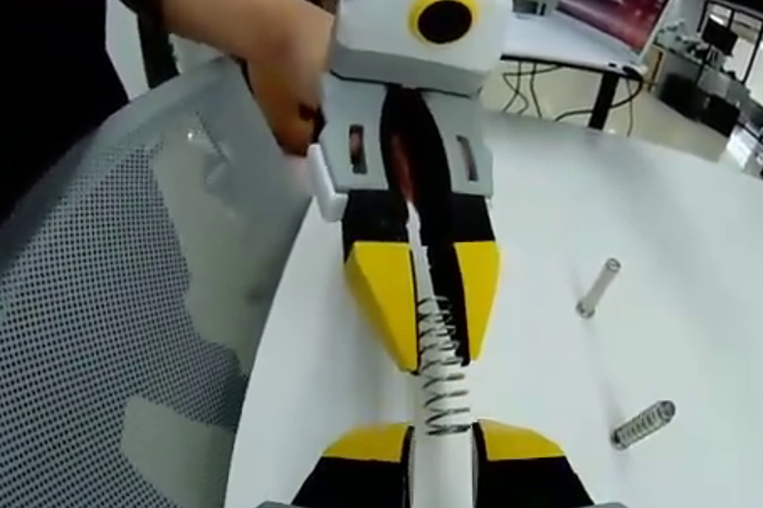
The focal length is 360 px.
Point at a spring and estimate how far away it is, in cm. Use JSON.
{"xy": [444, 392], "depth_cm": 12.3}
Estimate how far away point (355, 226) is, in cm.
12.6
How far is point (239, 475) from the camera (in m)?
0.166
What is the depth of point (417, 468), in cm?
18.6
